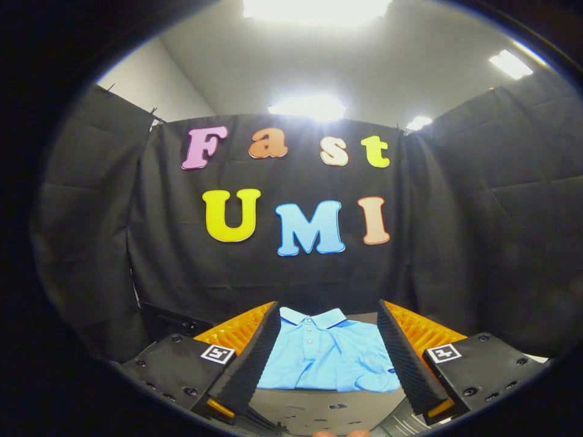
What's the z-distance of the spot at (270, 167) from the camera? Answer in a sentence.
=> The spot at (270, 167) has a depth from the camera of 111.9 cm.
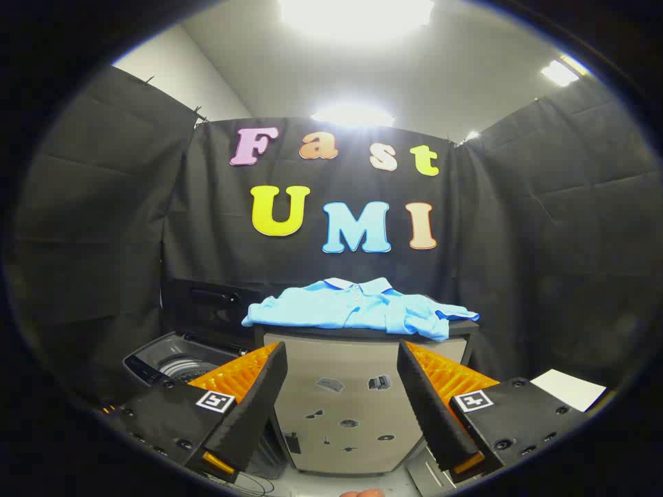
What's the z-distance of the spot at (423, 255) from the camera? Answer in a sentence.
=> The spot at (423, 255) has a depth from the camera of 116.6 cm.
